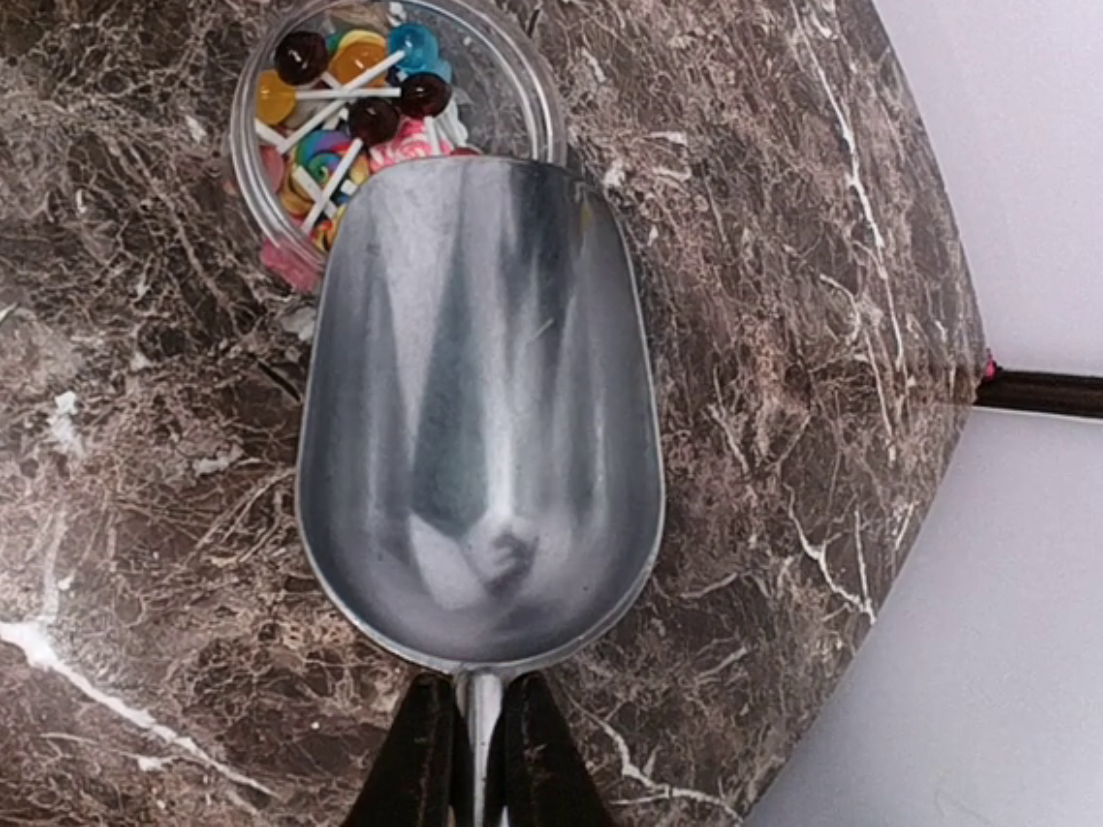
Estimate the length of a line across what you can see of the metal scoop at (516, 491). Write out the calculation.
Actual size ~ 5.9 cm
Edges: (297, 491), (661, 491)
Size in pixels = 661 - 297 = 364 px
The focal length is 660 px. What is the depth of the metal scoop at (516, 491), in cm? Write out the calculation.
Depth = focal length * actual size / size in pixels = 660 * 5.9 / 364 = 10.7 cm
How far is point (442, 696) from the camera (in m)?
0.082
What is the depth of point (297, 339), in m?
0.198
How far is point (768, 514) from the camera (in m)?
0.321
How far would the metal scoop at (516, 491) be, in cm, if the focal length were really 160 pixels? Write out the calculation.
Depth = focal length * actual size / size in pixels = 160 * 5.9 / 364 = 2.6 cm
